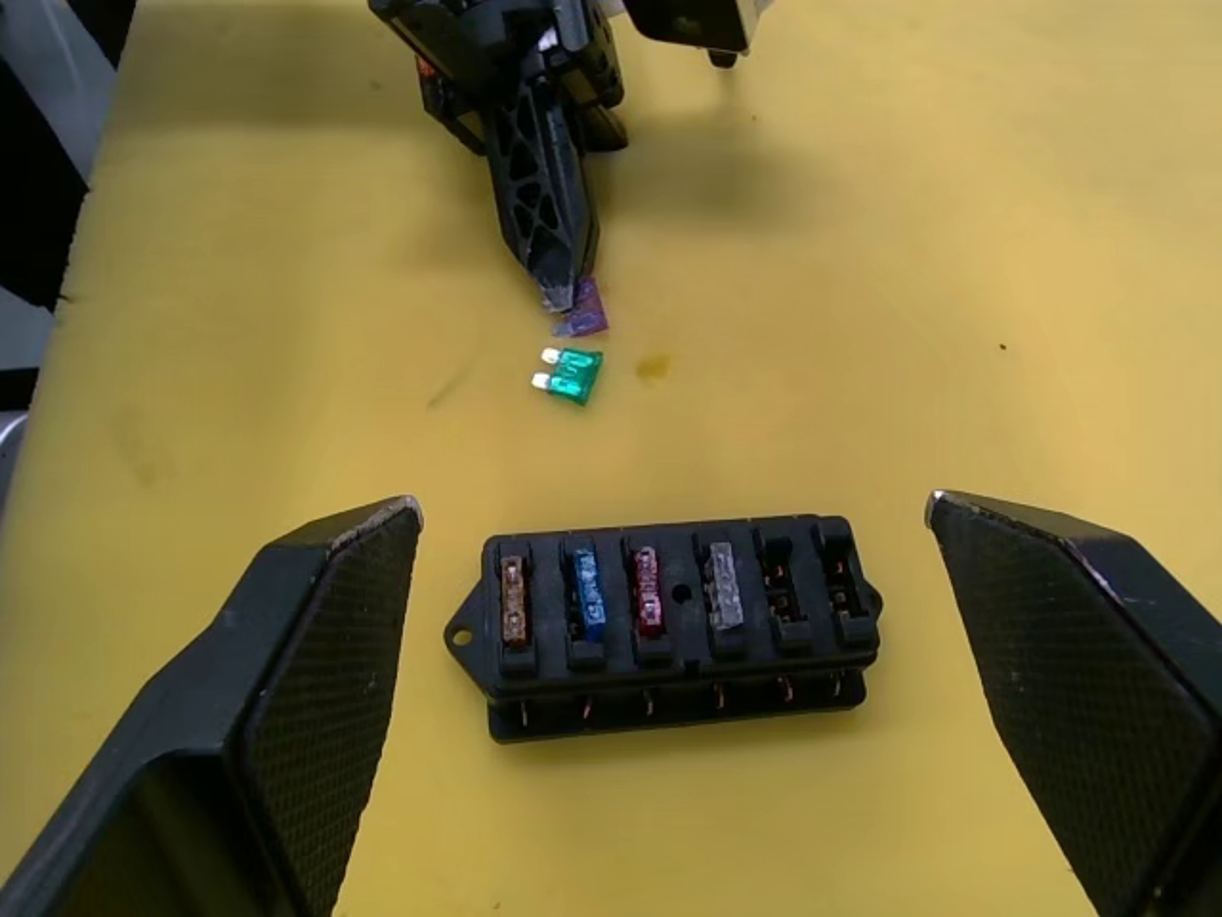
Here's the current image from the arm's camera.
More than 2 centimeters wide: is that true of the fuse box at (736,619)? Yes or no? Answer: yes
Find the distance between the green fuse at (579,367) and the camera. Answer: approximately 22.6 centimeters
Find the distance between the blue fuse at (583,558) and the green fuse at (579,367). Answer: approximately 7.5 centimeters
